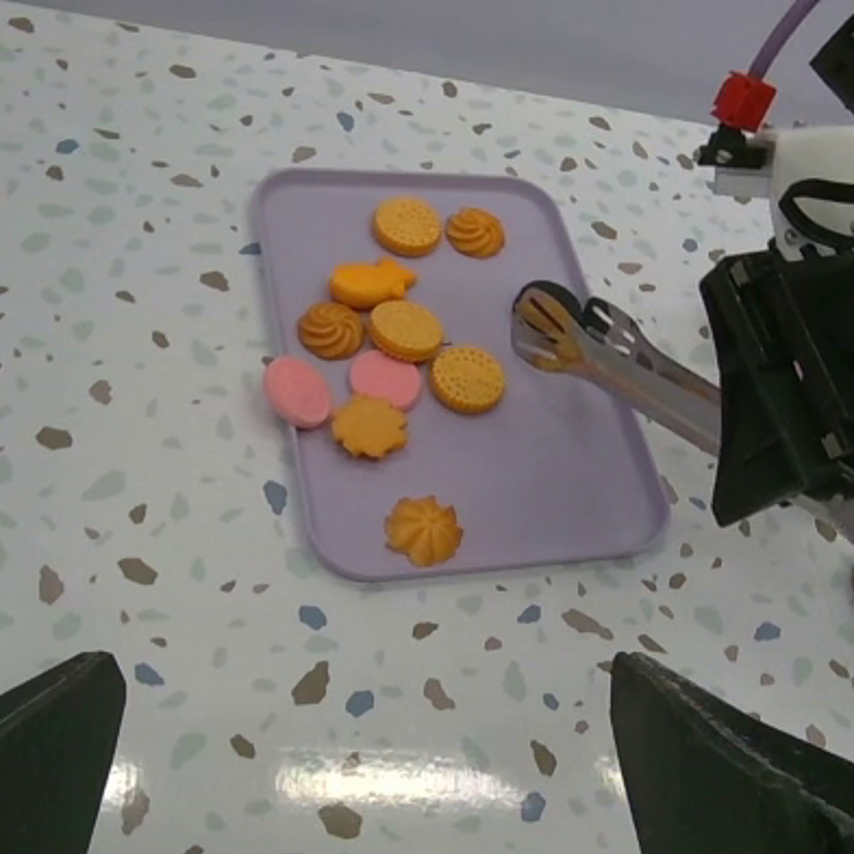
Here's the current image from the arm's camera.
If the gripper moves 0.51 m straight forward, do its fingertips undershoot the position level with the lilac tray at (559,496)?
Nope
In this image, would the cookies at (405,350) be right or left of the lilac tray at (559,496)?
Left
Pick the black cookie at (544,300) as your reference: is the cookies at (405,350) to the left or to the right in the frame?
Left
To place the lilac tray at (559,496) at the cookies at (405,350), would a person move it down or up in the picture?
Up
